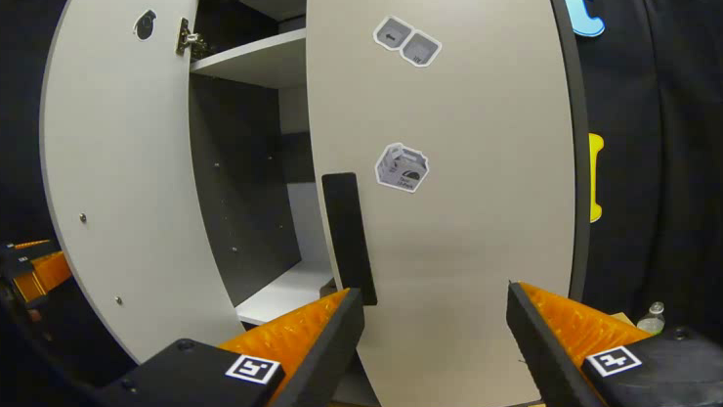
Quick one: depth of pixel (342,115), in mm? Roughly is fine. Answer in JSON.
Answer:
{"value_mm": 277}
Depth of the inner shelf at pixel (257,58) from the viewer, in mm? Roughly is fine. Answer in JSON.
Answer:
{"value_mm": 387}
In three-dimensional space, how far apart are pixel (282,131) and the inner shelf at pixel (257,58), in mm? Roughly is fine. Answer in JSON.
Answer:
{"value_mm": 287}
